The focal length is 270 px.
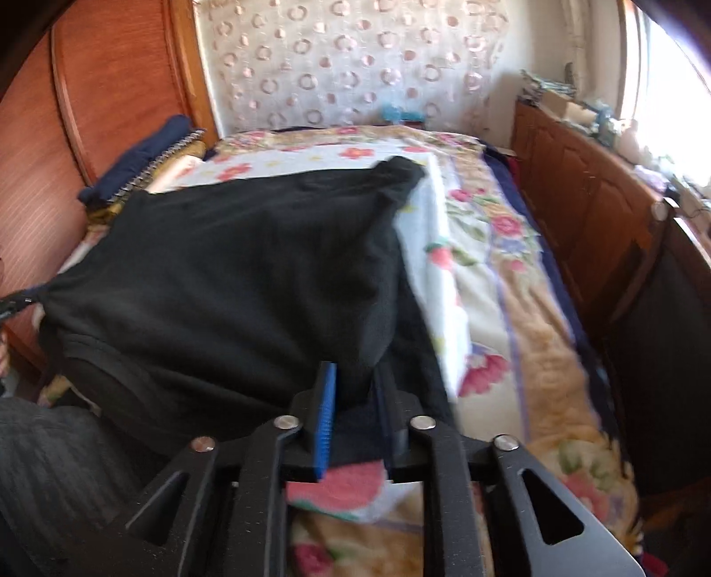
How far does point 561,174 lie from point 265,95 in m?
2.131

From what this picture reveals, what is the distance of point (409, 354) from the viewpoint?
0.151 m

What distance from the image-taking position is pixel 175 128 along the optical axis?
38.0cm

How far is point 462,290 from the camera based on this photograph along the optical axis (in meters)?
0.509

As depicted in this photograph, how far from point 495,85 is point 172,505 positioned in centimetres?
236.3

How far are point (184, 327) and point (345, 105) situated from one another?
2.157 m

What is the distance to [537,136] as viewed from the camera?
120.1 cm

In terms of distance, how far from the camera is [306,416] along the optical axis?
0.078 m

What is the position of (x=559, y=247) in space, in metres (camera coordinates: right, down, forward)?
(1.071, -0.303, 1.140)

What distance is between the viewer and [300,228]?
0.675ft

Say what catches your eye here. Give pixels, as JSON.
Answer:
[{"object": "wooden wardrobe", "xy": [116, 89]}]

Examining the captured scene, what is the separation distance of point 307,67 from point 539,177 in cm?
176.7

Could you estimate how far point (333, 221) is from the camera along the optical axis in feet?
0.674

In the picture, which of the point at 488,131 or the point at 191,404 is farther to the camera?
the point at 488,131

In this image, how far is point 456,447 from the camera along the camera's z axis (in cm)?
6.4

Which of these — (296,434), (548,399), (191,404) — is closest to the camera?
(296,434)

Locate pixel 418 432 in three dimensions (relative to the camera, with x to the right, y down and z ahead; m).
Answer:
(0.018, 0.035, 0.072)

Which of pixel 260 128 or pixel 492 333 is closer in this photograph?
pixel 492 333
